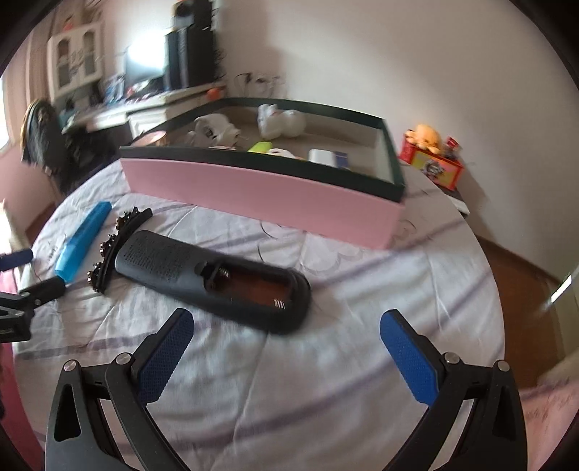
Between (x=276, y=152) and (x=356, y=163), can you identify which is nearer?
(x=276, y=152)

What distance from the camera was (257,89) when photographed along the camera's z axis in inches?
41.79

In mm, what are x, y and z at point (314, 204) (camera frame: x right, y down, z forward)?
(21, -31, 158)

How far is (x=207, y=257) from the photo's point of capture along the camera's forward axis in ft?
0.456

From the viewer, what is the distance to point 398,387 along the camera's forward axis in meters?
0.095

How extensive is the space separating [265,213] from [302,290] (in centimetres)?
7.7

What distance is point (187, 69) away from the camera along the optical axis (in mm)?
771

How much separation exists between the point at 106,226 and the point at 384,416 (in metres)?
0.270

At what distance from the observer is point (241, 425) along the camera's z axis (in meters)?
0.082

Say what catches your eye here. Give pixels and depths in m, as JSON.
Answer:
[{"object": "black remote", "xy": [214, 277], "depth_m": 0.130}, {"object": "soft bedsheet", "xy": [290, 399], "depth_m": 0.093}]

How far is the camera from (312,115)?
31.1 cm

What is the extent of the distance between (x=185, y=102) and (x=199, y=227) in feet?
3.450

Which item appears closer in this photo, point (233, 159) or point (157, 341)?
point (157, 341)

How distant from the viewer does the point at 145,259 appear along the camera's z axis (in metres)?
0.137

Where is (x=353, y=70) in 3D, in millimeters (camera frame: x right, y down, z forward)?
(356, -930, 856)

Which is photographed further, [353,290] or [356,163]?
[356,163]

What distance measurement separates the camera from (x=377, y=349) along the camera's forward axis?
11.2cm

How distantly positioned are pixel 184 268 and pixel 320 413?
0.117 metres
